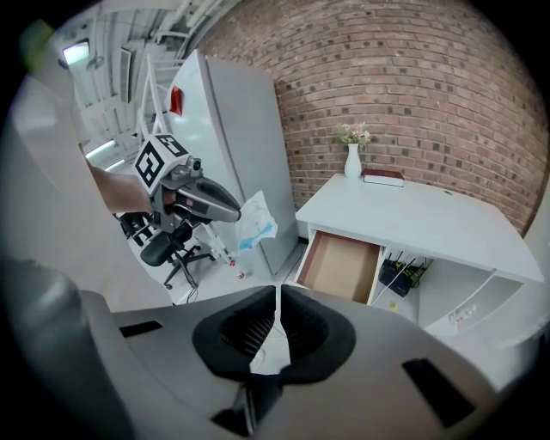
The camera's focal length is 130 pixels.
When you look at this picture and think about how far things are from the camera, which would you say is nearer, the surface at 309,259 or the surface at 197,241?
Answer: the surface at 309,259
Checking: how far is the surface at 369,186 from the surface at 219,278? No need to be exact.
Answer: roughly 153cm
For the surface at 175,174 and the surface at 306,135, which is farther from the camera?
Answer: the surface at 306,135
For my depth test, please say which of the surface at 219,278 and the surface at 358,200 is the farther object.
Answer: the surface at 219,278
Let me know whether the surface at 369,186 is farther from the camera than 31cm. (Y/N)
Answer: Y
